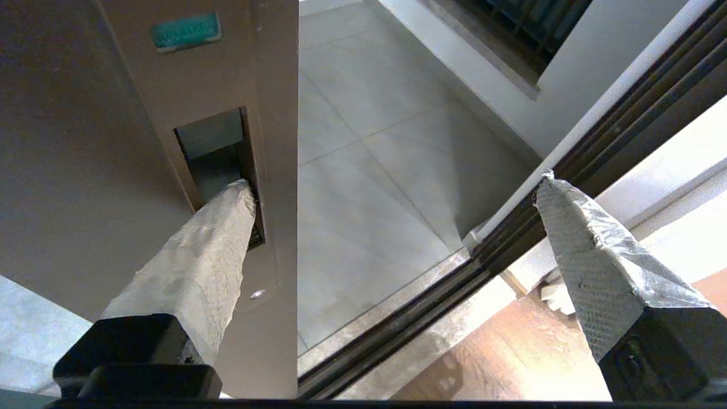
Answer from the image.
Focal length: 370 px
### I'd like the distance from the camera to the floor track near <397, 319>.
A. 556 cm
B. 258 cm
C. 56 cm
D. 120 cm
D. 120 cm

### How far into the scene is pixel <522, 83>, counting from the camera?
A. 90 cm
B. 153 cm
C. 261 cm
B. 153 cm

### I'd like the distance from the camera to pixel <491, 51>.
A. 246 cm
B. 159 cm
B. 159 cm

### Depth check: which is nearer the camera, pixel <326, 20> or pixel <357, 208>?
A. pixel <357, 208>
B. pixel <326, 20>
A. pixel <357, 208>

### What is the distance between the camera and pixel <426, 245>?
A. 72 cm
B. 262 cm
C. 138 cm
C. 138 cm

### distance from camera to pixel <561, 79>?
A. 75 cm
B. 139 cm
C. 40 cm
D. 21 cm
B. 139 cm

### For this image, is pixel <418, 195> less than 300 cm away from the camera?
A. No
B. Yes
B. Yes

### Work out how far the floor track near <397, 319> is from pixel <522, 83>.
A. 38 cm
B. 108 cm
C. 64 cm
B. 108 cm

